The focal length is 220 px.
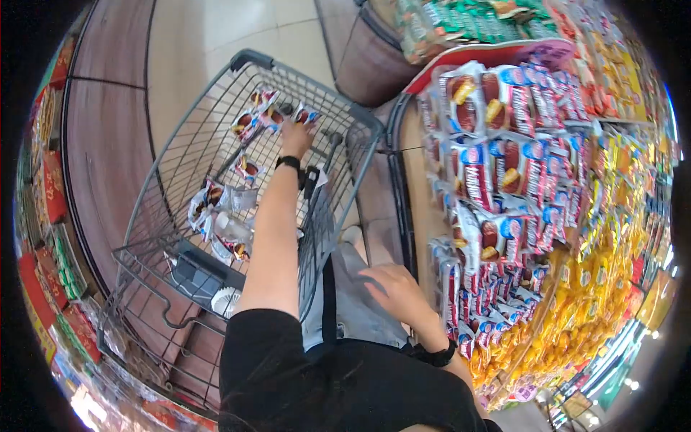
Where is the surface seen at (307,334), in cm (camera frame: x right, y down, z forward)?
(-9.6, 25.7, 42.8)

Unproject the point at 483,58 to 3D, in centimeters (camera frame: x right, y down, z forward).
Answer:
(19.3, -23.1, 21.8)

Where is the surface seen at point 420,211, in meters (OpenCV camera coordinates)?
(0.150, -0.011, 0.468)

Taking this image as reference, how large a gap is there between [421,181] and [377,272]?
0.216 metres

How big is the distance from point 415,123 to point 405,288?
0.307 metres

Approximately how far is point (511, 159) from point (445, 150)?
0.334 feet

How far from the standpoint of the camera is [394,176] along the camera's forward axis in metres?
0.450

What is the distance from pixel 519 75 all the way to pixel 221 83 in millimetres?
542

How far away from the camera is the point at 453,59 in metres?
0.230

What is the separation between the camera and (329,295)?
0.516 m

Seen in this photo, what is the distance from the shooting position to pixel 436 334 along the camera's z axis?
1.000ft

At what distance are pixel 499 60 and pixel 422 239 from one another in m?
0.403

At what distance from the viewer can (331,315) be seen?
45.3cm

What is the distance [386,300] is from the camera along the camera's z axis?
0.326m

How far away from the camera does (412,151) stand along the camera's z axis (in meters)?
0.420

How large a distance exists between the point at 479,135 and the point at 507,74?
0.091m

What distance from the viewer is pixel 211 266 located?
0.436 meters

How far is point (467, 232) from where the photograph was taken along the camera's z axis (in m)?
0.257
